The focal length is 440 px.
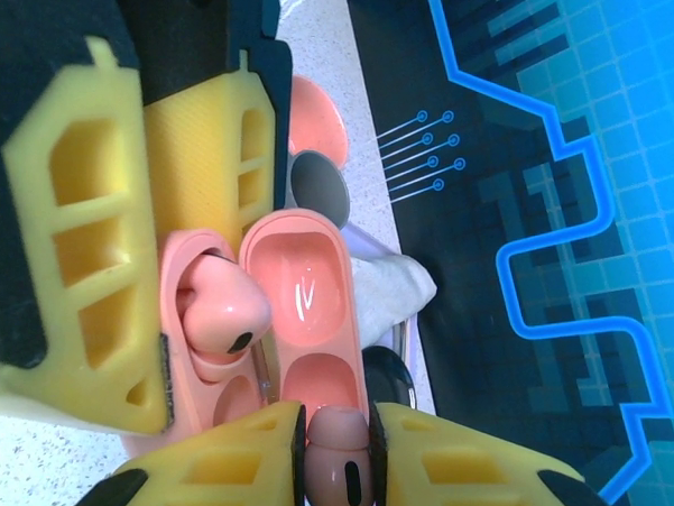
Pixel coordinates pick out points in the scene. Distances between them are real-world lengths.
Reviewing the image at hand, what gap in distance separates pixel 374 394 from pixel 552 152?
384 mm

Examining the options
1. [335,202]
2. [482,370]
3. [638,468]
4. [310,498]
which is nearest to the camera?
[310,498]

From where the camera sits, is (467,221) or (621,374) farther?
(467,221)

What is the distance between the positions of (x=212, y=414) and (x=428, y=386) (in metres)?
0.638

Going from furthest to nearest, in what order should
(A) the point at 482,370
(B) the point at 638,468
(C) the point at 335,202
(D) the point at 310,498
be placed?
(A) the point at 482,370, (B) the point at 638,468, (C) the point at 335,202, (D) the point at 310,498

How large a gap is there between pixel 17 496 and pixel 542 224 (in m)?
0.594

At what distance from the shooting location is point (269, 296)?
87mm

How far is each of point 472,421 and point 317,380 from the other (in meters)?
0.619

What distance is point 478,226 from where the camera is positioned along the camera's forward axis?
0.629 metres

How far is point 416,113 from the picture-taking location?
686 mm

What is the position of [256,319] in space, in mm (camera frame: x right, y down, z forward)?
(-14, 11, 73)

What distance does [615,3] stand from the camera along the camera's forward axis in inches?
20.51

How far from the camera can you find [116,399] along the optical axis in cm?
6.3

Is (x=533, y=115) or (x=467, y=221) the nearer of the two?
(x=533, y=115)

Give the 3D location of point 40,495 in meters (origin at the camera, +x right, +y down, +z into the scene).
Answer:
(-0.198, 0.162, 0.286)

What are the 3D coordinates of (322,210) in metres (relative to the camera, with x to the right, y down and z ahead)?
(-0.015, -0.042, 0.435)

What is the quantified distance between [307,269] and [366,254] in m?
0.532

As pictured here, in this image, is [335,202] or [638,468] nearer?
[335,202]

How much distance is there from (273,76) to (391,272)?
0.508 meters

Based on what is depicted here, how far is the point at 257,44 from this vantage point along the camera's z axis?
0.081 metres

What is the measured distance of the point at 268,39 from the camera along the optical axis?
0.084 m

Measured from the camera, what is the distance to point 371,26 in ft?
2.411

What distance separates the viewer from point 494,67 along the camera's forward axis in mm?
610
